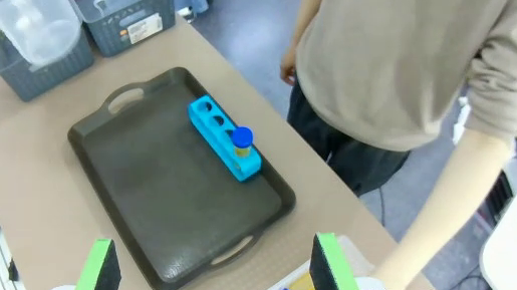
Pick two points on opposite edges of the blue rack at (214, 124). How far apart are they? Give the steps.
Real span ≈ 17.5 cm
Opposite edges: (195, 102), (254, 174)
Span in the image = √((254 - 195)² + (174 - 102)²) = 93 px
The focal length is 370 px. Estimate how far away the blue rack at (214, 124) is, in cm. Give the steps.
Distance from the camera = focal length × real span / span in the image = 370 × 17.5 / 93 = 69.6 cm
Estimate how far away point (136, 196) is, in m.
0.65
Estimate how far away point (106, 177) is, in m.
0.68
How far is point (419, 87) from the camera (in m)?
0.51
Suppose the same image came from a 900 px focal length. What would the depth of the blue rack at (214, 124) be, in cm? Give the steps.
Distance from the camera = focal length × real span / span in the image = 900 × 17.5 / 93 = 169.4 cm
